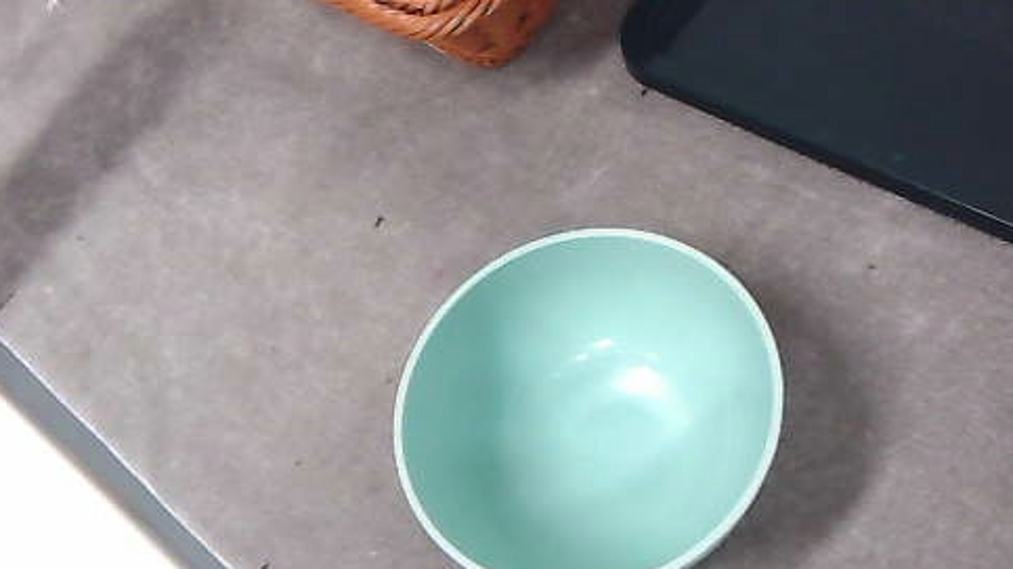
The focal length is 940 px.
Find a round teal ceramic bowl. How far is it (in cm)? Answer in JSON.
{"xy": [590, 410], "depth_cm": 33.6}
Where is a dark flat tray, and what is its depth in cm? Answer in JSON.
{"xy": [886, 43], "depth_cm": 34.8}
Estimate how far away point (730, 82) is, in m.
0.367
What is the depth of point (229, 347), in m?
0.416
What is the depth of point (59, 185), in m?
0.497
